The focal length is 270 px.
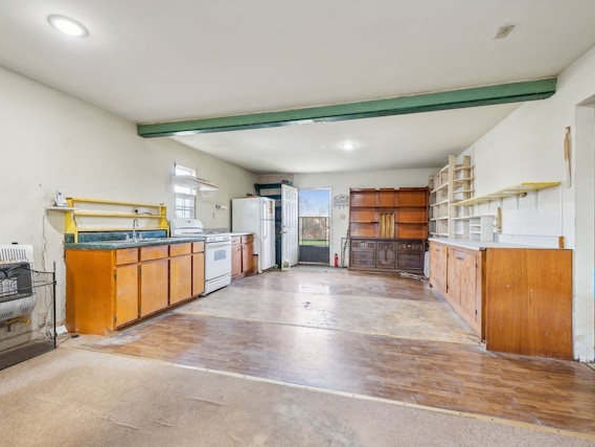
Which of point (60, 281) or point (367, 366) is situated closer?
point (367, 366)

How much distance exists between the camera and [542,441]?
1.54m

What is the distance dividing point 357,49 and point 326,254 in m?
6.26

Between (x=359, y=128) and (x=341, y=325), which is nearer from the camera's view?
(x=341, y=325)

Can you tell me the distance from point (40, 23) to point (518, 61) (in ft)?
12.6

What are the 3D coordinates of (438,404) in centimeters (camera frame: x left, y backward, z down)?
(-94, -185, 121)

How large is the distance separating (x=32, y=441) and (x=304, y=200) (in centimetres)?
726

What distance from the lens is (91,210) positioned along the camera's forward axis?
130 inches

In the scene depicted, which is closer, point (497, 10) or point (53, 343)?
point (497, 10)

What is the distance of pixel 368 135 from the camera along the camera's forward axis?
4530mm

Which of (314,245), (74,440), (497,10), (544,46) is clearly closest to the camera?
(74,440)

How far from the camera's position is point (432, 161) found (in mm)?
6506

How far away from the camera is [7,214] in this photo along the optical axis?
8.39 ft

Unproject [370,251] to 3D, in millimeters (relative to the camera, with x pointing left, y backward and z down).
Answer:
(-1896, -7198, 738)

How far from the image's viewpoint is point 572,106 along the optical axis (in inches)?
97.2

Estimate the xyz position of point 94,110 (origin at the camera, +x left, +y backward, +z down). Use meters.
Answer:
(2.53, -3.39, -1.41)

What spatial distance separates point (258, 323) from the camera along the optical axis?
3.31 meters

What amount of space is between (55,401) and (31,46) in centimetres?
273

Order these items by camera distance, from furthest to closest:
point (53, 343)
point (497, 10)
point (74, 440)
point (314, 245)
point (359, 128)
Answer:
1. point (314, 245)
2. point (359, 128)
3. point (53, 343)
4. point (497, 10)
5. point (74, 440)

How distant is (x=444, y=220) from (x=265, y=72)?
5.10 meters

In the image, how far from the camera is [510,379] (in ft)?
7.11

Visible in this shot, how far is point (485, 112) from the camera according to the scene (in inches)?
140

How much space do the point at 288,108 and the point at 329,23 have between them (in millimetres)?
1540
